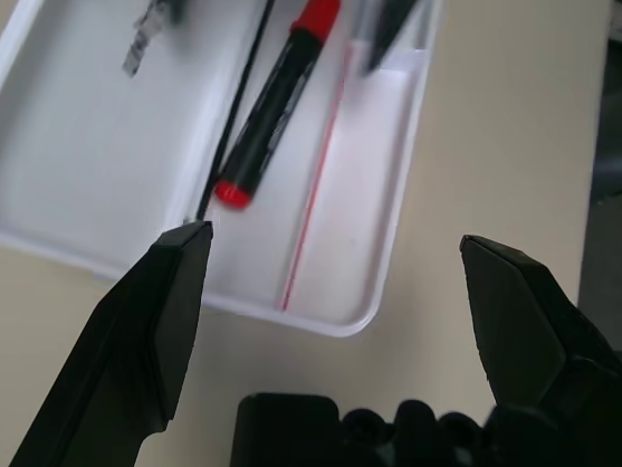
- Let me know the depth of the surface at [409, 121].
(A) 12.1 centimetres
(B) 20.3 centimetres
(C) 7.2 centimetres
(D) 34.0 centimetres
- B
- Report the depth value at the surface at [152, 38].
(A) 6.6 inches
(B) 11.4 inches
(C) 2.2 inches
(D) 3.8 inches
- A
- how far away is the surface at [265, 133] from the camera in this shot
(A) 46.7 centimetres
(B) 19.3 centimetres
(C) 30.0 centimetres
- B
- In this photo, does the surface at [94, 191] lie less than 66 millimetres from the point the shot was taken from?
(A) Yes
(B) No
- B
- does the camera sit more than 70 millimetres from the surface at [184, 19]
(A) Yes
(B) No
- A
